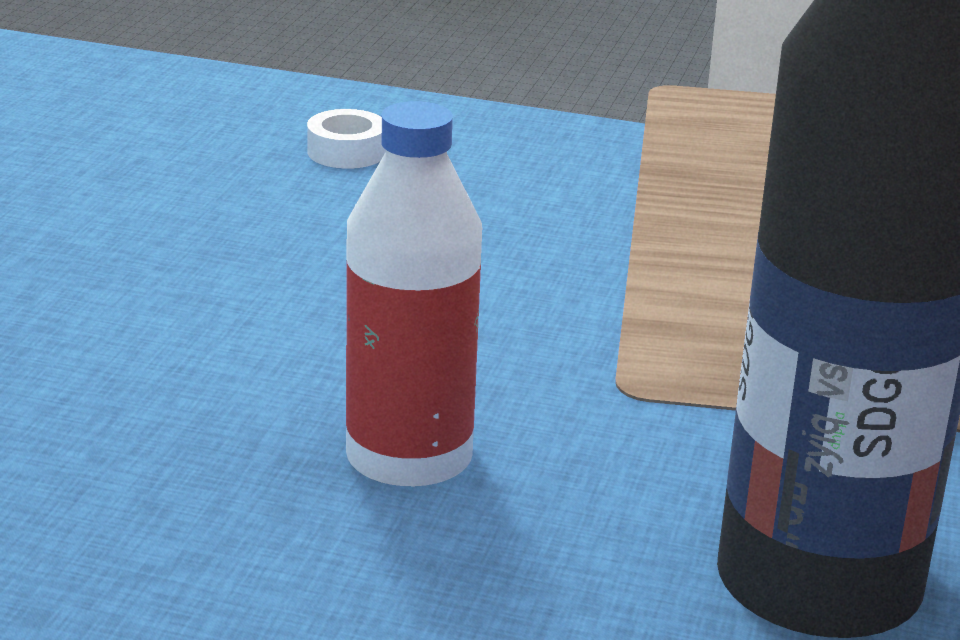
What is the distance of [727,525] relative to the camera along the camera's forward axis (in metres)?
0.75

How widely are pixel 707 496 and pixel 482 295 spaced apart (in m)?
0.21

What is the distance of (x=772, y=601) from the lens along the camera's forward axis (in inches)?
29.01

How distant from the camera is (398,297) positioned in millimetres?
771

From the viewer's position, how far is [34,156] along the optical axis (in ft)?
3.66

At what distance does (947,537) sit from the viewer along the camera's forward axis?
79.9 centimetres

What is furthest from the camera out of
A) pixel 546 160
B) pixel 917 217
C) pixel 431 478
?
pixel 546 160

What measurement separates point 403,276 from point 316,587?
135 millimetres

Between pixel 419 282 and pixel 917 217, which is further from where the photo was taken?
pixel 419 282

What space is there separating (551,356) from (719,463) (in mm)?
121

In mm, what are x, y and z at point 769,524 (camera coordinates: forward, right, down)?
(723, 116, 82)

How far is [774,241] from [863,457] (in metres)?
0.09

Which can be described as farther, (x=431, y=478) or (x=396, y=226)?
(x=431, y=478)

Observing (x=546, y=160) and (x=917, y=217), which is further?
(x=546, y=160)

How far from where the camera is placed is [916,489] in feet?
2.32

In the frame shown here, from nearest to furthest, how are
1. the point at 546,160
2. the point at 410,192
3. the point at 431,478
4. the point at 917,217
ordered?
1. the point at 917,217
2. the point at 410,192
3. the point at 431,478
4. the point at 546,160

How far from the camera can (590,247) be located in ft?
3.40

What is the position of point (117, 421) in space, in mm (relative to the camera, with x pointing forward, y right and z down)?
(856, -172, 48)

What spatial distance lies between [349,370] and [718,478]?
0.582 feet

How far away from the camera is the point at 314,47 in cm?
391.1

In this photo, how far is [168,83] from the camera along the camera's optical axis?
1.23m

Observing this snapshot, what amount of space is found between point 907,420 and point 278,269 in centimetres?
42.0

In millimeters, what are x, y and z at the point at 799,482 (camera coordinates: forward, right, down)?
(706, 125, 63)
